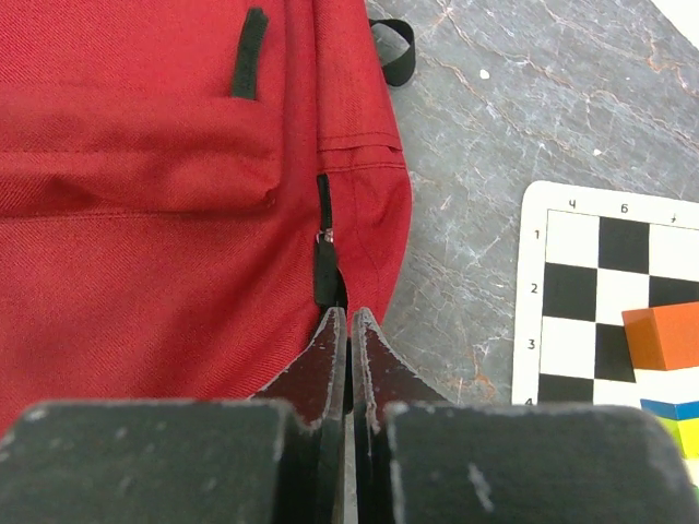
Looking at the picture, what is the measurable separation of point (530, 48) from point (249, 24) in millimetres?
218

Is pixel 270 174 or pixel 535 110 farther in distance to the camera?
pixel 535 110

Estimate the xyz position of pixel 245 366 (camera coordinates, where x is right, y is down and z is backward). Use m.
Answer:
(-0.050, 0.051, -0.229)

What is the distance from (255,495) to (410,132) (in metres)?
0.319

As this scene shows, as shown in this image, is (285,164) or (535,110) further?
(535,110)

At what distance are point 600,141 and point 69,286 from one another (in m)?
0.344

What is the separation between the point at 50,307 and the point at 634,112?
1.270ft

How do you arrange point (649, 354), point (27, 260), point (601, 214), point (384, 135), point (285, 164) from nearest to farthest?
1. point (27, 260)
2. point (285, 164)
3. point (384, 135)
4. point (649, 354)
5. point (601, 214)

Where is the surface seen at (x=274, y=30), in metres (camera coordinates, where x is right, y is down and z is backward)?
(-0.039, -0.121, -0.247)

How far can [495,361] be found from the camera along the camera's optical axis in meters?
0.304

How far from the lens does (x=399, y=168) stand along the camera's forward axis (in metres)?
0.264

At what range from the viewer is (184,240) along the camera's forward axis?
223mm

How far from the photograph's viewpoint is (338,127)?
26.3 centimetres

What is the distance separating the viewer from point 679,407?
27.4 cm

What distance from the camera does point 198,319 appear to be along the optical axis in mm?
221

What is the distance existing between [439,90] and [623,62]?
0.144 meters

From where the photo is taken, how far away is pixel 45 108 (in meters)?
0.201

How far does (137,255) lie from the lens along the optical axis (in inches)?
8.47

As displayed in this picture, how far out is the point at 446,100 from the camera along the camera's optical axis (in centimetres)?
33.4

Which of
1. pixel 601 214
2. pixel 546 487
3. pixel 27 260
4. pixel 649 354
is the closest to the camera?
pixel 546 487

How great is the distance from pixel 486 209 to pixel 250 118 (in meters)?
0.174

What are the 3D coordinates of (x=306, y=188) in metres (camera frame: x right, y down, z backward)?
(-0.023, -0.039, -0.250)
